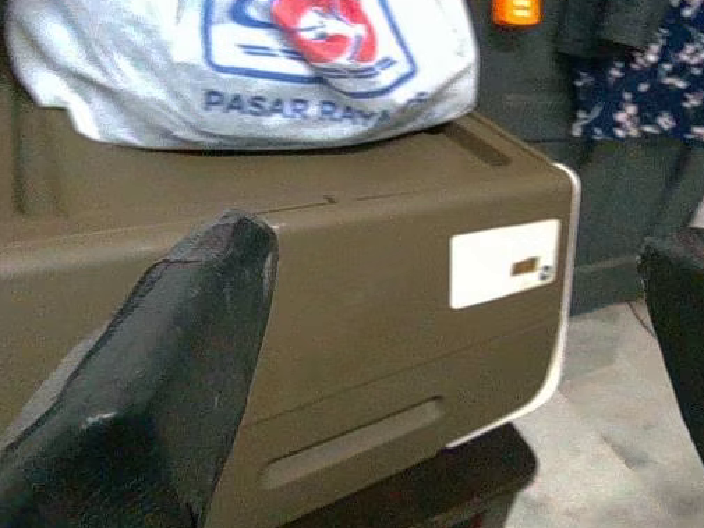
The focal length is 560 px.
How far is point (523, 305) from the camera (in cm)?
43.2
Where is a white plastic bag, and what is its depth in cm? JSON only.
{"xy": [191, 18], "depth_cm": 35.7}
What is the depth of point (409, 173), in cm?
41.9
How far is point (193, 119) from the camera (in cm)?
37.1
